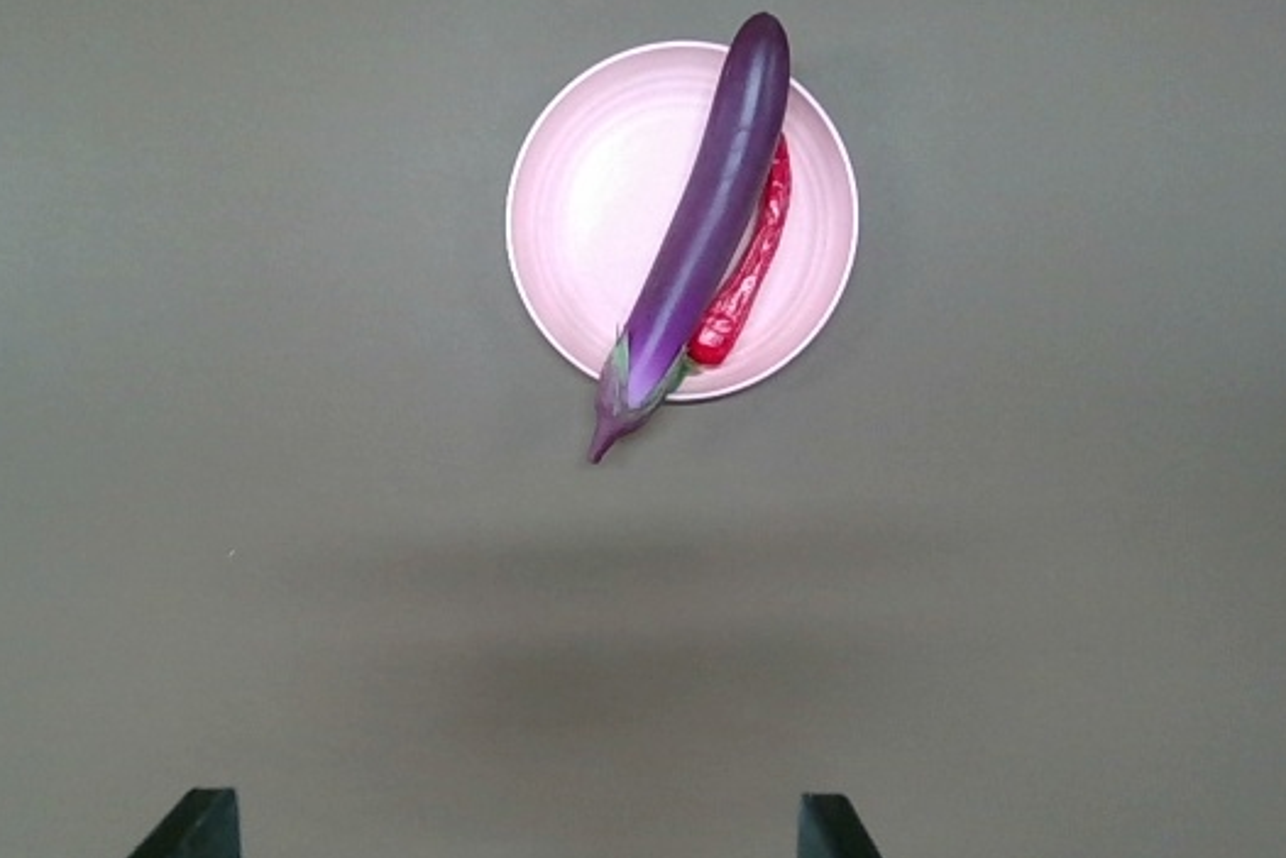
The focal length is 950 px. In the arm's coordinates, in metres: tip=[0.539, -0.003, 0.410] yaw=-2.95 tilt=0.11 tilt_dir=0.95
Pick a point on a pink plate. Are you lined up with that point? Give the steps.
Pink plate: at (605, 162)
Going straight down, the gripper lands at: (618, 449)
Gap right in the picture ≈ -0.006 m
Gap up in the picture ≈ 0.167 m
Picture right, in the arm's axes = (cos(yaw), sin(yaw)) = (cos(-2.95), sin(-2.95)) = (-0.982, -0.190)
Picture up, in the arm's axes = (-sin(yaw), cos(yaw)) = (0.190, -0.982)
Move = gap right × picture right + gap up × picture up = -0.006 × (-0.982, -0.190) + 0.167 × (0.190, -0.982) = (0.038, -0.163) m
Target = tip + move = (0.539, -0.003) + (0.038, -0.163) = (0.577, -0.166) m
Length of the move = √(0.038² + (-0.163)²) = 0.167 m
Lined up (within 0.02 m)? 0.167 ≥ 0.02, so no
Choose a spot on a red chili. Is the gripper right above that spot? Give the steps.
Red chili: at (717, 333)
Going straight down, the gripper lands at: (618, 449)
Gap right in the picture ≈ 0.057 m
Gap up in the picture ≈ 0.069 m
Picture right, in the arm's axes = (cos(yaw), sin(yaw)) = (cos(-2.95), sin(-2.95)) = (-0.982, -0.190)
Picture up, in the arm's axes = (-sin(yaw), cos(yaw)) = (0.190, -0.982)
Move = gap right × picture right + gap up × picture up = 0.057 × (-0.982, -0.190) + 0.069 × (0.190, -0.982) = (-0.043, -0.079) m
Target = tip + move = (0.539, -0.003) + (-0.043, -0.079) = (0.496, -0.082) m
Length of the move = √((-0.043)² + (-0.079)²) = 0.090 m
Lined up (within 0.02 m)? 0.090 ≥ 0.02, so no
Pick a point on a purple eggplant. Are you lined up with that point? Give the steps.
Purple eggplant: at (649, 365)
Going straight down, the gripper lands at: (618, 449)
Gap right in the picture ≈ 0.020 m
Gap up in the picture ≈ 0.054 m
Picture right, in the arm's axes = (cos(yaw), sin(yaw)) = (cos(-2.95), sin(-2.95)) = (-0.982, -0.190)
Picture up, in the arm's axes = (-sin(yaw), cos(yaw)) = (0.190, -0.982)
Move = gap right × picture right + gap up × picture up = 0.020 × (-0.982, -0.190) + 0.054 × (0.190, -0.982) = (-0.009, -0.057) m
Target = tip + move = (0.539, -0.003) + (-0.009, -0.057) = (0.530, -0.060) m
Length of the move = √((-0.009)² + (-0.057)²) = 0.058 m
Lined up (within 0.02 m)? 0.058 ≥ 0.02, so no
